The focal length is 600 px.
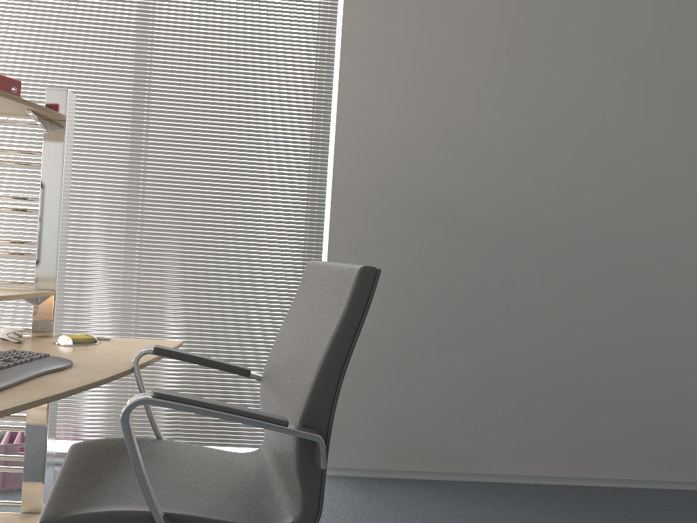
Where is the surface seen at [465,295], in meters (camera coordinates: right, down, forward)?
(0.58, 0.17, 2.99)

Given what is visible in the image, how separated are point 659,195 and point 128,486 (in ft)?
9.27

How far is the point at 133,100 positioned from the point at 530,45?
198 cm

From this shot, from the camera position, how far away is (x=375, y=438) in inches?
117

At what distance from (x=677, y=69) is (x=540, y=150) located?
0.82m

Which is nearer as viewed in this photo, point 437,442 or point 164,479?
point 164,479

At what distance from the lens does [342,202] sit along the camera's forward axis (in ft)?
9.67

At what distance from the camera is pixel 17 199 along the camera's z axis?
6.70ft

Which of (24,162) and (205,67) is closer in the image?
(24,162)

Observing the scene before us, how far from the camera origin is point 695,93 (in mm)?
3064

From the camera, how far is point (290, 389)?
1.39 meters

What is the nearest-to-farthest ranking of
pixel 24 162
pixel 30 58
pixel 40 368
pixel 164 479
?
pixel 164 479 → pixel 40 368 → pixel 24 162 → pixel 30 58

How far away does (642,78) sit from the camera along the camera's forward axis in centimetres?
304

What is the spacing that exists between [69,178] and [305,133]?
1238 mm

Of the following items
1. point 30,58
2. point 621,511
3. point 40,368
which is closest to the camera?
point 40,368

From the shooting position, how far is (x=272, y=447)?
1.59 meters

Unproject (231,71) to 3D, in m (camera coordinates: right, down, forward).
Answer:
(-0.58, -0.94, 2.97)

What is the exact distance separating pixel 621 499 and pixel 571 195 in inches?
58.3

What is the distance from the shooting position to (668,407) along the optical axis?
307cm

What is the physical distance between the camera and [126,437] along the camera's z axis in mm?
1112

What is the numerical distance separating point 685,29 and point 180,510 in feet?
10.6

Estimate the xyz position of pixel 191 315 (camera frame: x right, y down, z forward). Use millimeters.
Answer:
(-774, 267, 2978)
